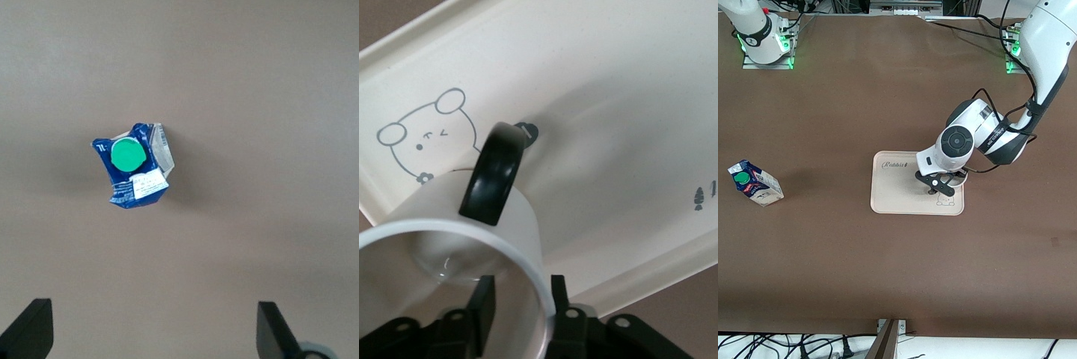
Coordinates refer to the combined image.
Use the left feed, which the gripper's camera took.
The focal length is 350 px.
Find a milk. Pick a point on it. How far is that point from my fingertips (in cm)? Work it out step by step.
Where the fingertips would meet: at (158, 309), depth ≈ 16.4 cm
Milk: at (132, 165), depth ≈ 33.3 cm
Ahead = object depth - fingertip depth = 33.3 - 16.4 = 16.9 cm
Right of the fingertips ≈ -3.6 cm
Down from the fingertips ≈ -7.7 cm
Straight-line distance = √(ahead² + right² + down²) = √(16.9² + (-3.6)² + (-7.7)²) = 18.9 cm
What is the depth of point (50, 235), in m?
0.555
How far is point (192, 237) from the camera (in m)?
0.556
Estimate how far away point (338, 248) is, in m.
0.560
